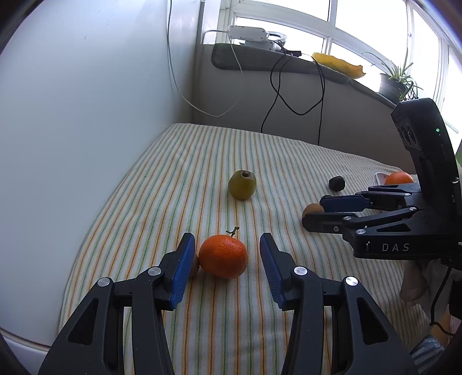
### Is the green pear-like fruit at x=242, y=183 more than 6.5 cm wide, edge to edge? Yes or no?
no

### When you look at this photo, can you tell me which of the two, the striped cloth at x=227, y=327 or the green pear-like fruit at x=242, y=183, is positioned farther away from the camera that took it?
the green pear-like fruit

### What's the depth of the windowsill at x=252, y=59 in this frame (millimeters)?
around 389 mm

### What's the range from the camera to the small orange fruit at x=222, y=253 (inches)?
around 5 in

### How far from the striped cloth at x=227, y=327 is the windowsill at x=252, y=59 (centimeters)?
around 55 cm

